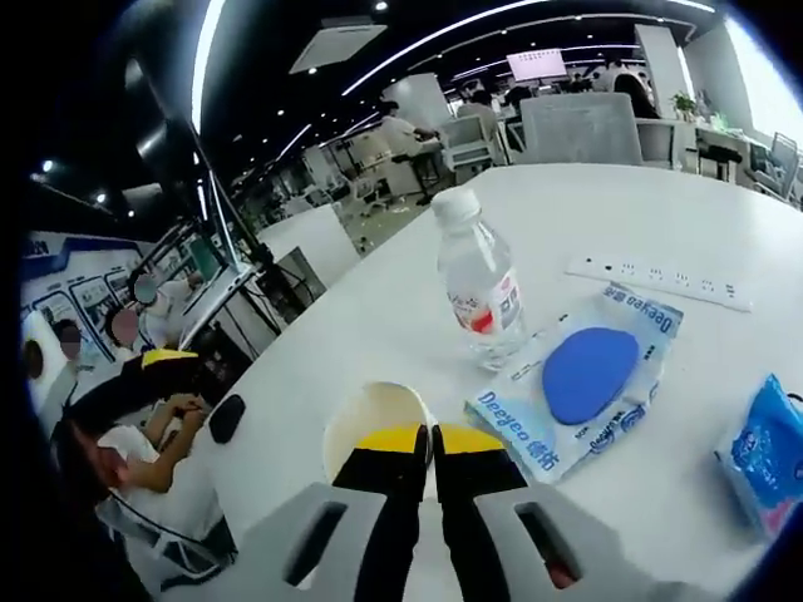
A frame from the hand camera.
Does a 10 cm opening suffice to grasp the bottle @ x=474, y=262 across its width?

yes

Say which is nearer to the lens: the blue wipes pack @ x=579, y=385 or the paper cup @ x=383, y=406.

the paper cup

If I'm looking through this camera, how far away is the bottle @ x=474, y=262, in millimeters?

roughly 192 mm

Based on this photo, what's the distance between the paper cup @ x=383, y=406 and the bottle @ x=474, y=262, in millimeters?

roughly 119 mm

